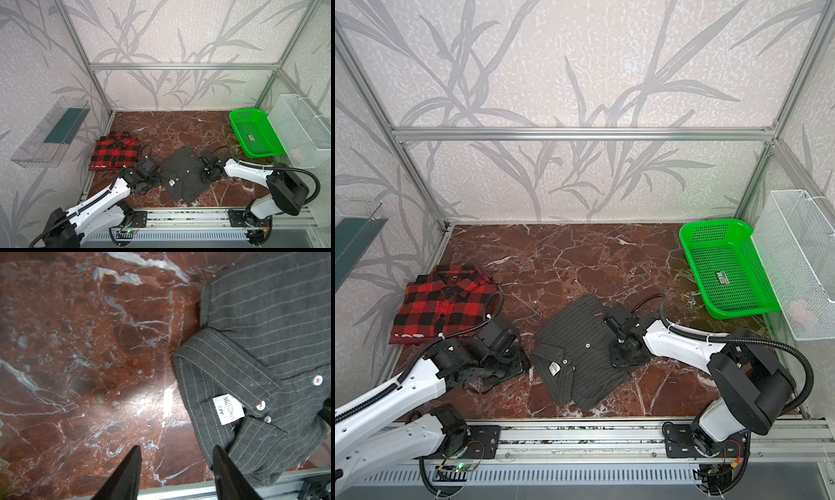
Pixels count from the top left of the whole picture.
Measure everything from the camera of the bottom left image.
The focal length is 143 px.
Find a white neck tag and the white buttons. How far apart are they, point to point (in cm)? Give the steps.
White neck tag: pixel (228, 410), depth ≈ 16.3 cm
White buttons: pixel (317, 380), depth ≈ 16.1 cm
Offset in the image plane ≈ 10.5 cm
Depth offset = 16.3 - 16.1 = 0.2 cm
Distance = √(offset in the image plane² + depth offset²) = √(10.5² + 0.2²) = 10.5 cm
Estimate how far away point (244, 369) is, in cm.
14.3
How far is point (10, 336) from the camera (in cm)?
10.5
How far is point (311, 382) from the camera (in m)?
0.161
